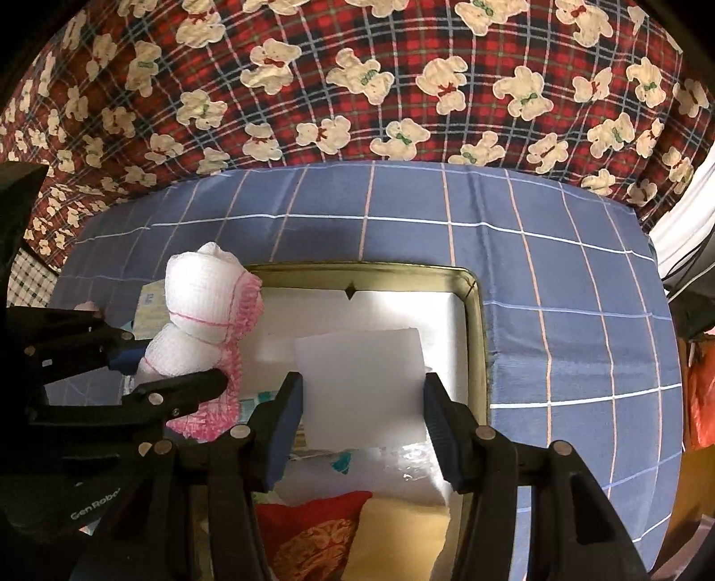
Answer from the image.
<question>Report the depth value at point column 563, row 178. Don't use digits.</question>
<answer>eleven inches</answer>
<question>So how far away from us is point column 145, row 170 in this picture? Don't use digits.</question>
<answer>twelve inches</answer>
<question>depth from camera for point column 377, row 301
Don't use digits.</question>
<answer>nine inches</answer>
<question>Can you tell how far point column 182, row 276 is from the camera? Don't use digits.</question>
<answer>four inches</answer>
